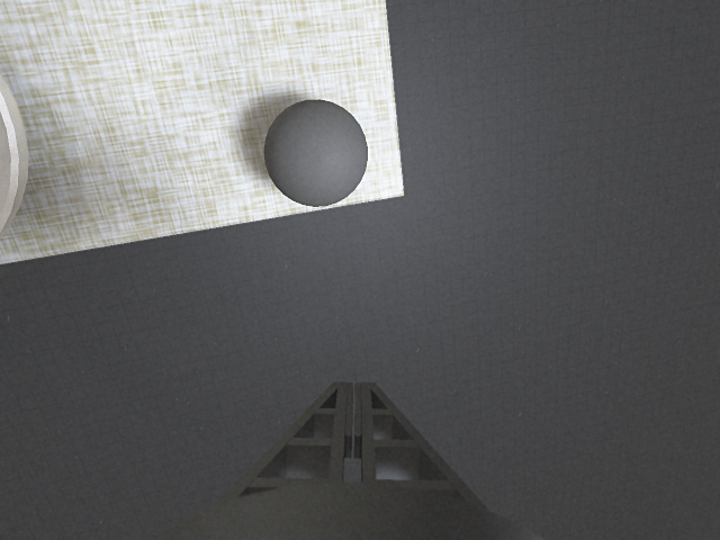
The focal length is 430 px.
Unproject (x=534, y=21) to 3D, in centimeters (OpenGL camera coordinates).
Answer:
(45.9, 65.1, -113.3)

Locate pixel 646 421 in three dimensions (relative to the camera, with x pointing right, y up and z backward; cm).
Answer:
(112.2, -59.3, -169.2)

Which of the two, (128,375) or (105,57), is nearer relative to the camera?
(105,57)

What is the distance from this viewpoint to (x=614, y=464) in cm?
173.2

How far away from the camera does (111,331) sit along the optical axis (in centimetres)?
116.0

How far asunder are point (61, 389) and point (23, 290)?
29.4cm

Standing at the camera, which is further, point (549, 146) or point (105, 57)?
point (549, 146)

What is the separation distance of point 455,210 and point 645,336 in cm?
90.8

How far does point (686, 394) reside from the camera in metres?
1.691

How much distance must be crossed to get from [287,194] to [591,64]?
4.260 feet

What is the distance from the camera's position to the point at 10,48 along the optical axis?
0.716 ft

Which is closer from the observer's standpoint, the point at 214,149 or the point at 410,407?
the point at 214,149

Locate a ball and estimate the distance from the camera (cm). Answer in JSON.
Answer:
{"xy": [315, 153], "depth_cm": 21.0}

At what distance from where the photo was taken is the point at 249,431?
1342mm

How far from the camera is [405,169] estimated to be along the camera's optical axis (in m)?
1.185

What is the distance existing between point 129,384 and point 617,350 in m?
1.604

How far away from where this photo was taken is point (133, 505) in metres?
1.341

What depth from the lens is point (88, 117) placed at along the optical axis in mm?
234
